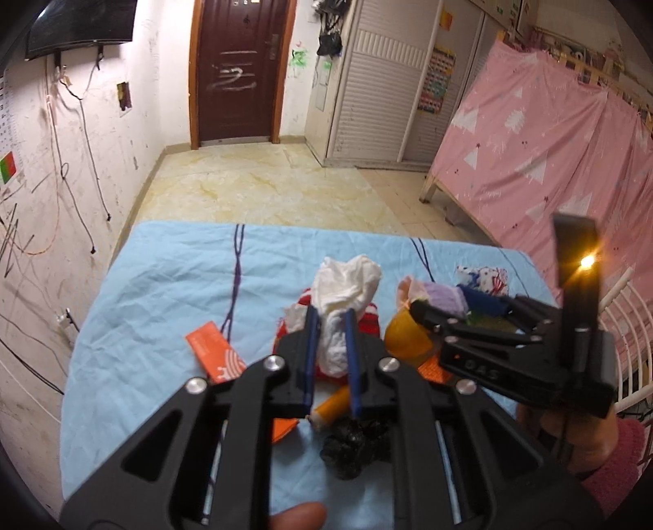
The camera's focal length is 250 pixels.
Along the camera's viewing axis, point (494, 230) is 1333 mm out.
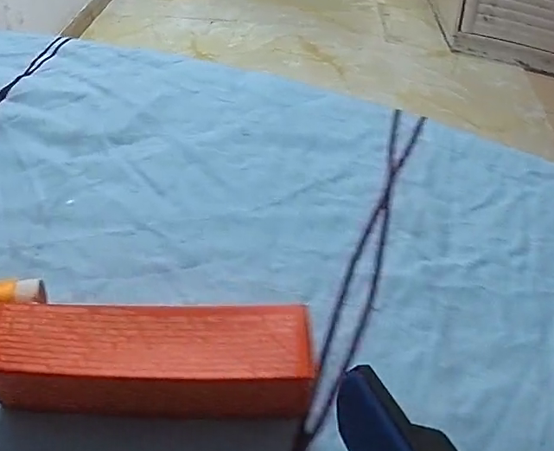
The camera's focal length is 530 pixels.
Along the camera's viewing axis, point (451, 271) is 193 mm out.
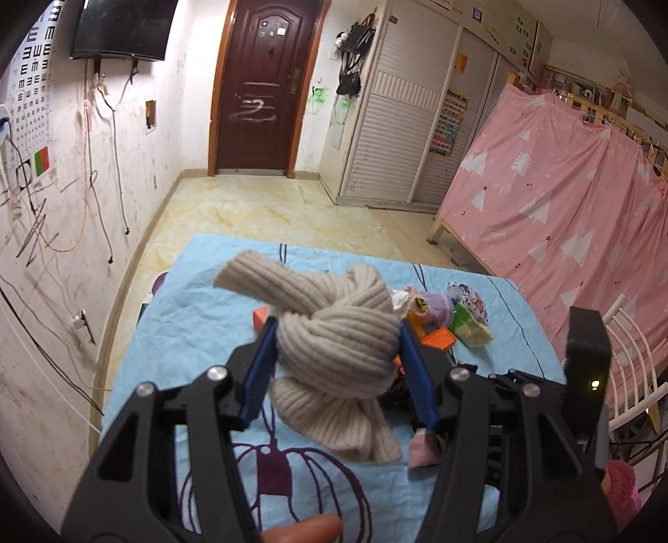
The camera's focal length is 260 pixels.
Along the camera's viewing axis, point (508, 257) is 1383 mm out.
